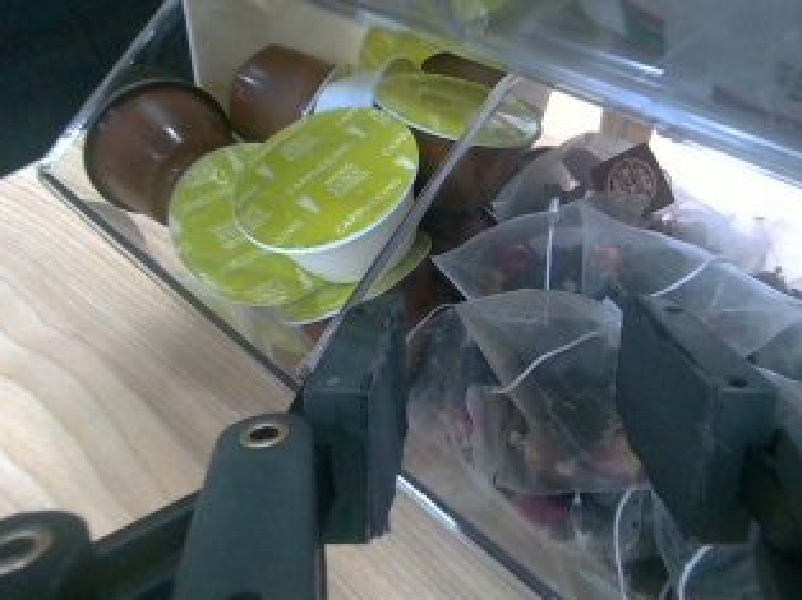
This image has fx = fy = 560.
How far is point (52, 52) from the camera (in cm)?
83.0
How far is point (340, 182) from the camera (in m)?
0.147
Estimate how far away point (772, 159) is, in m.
0.093
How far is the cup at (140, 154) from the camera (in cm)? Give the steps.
Physical size ≈ 4.9 cm
Endpoints: (105, 197), (197, 88)
Size in pixels = √((197 − 105)² + (197 − 88)²) = 143 px
Depth = focal length × physical size / size in pixels = 560 × 4.9 / 143 = 19.2 cm
